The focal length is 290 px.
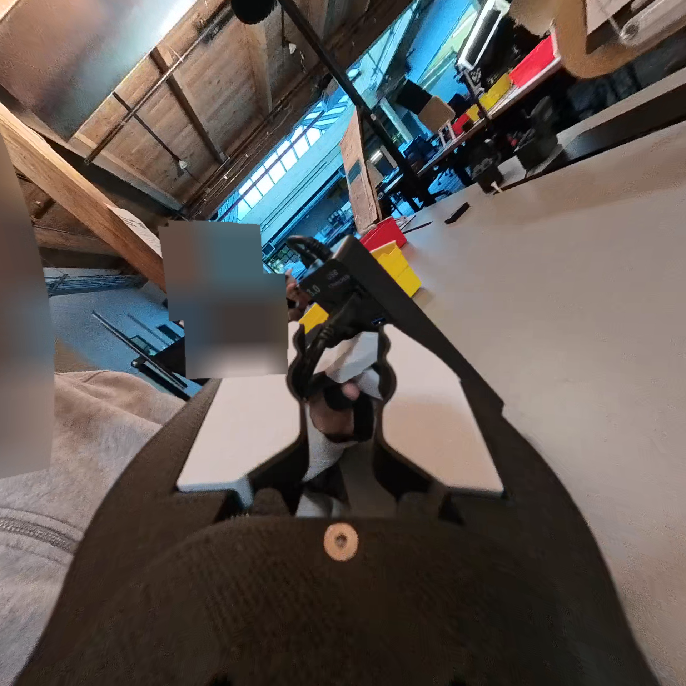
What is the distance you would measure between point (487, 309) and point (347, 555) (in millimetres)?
365

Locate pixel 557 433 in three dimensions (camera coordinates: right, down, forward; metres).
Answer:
(0.146, 0.062, 0.197)

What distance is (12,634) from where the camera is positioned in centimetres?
14.4

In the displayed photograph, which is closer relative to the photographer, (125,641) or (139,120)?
(125,641)

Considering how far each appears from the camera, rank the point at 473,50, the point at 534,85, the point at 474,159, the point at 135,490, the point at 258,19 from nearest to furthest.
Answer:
the point at 135,490, the point at 258,19, the point at 534,85, the point at 473,50, the point at 474,159

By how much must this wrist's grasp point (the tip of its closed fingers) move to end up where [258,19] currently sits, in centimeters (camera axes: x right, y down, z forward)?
(-42.3, -160.4, 128.9)

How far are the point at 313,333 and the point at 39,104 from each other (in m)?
2.573

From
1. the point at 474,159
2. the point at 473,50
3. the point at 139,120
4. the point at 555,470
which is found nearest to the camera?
the point at 555,470

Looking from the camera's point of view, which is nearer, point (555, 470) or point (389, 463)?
point (389, 463)

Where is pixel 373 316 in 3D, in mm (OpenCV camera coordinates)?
(18, -16, 174)

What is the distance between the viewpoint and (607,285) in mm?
253

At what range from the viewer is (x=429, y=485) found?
2.56 inches

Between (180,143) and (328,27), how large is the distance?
3.218 m

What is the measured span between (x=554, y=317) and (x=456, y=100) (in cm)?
508.1

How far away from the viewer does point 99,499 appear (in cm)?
21.8

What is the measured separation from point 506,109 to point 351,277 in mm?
2483

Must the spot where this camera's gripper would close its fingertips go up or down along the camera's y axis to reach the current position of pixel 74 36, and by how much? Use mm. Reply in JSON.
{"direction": "up", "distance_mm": 1711}

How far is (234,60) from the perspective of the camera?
395.4 centimetres

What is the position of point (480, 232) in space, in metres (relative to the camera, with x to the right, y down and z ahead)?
(0.266, -0.216, 0.560)

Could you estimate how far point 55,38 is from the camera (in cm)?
159.8

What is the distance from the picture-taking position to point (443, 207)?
0.957m

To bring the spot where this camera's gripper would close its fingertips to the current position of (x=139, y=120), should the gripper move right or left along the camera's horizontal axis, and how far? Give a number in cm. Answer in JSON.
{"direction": "left", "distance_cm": 244.8}

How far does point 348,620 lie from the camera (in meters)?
0.042

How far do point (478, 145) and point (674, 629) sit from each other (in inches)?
120.84

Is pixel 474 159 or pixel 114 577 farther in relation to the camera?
pixel 474 159

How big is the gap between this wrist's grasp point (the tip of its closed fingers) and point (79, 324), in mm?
4972

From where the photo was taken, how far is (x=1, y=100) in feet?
5.742
